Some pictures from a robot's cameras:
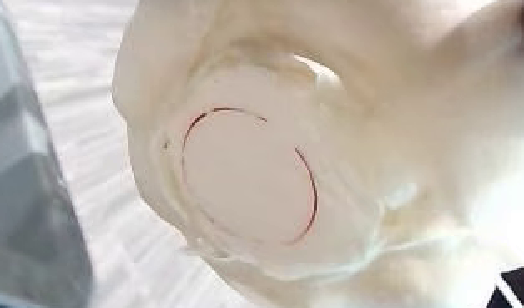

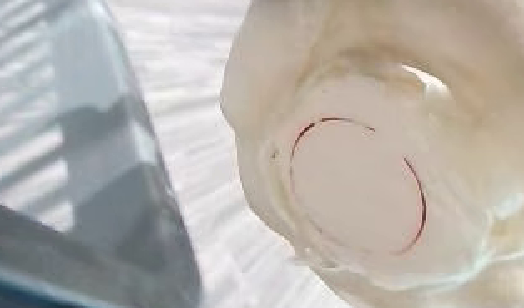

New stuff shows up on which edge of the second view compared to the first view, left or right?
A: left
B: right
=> A
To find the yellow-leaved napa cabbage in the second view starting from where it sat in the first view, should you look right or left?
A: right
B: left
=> A
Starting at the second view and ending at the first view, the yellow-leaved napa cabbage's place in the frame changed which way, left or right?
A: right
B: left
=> B
